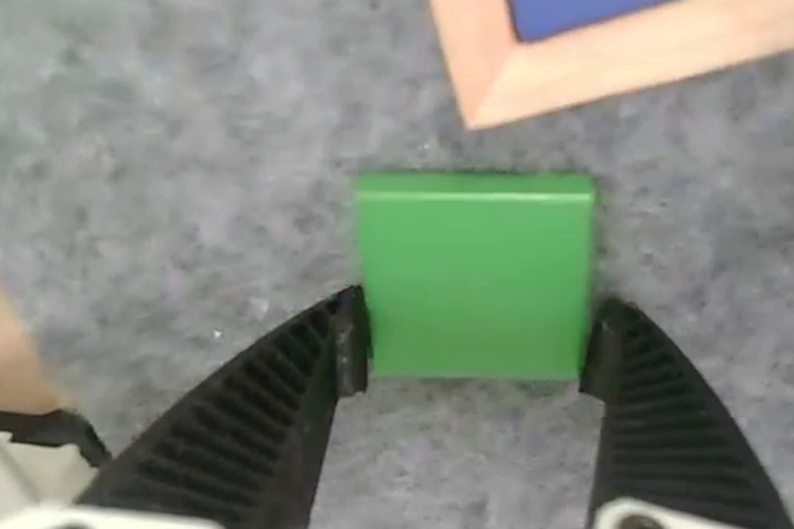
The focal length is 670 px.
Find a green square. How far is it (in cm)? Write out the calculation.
Location: (474, 279)
Endpoints: (362, 277), (592, 277)
Span in the image = 592 − 362 = 230 px
Physical span ≈ 4.0 cm
Depth = focal length × physical span ÷ span in the image = 670 × 4.0 ÷ 230 = 11.7 cm
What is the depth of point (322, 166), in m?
0.111
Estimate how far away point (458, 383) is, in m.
0.134
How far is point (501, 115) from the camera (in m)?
0.107
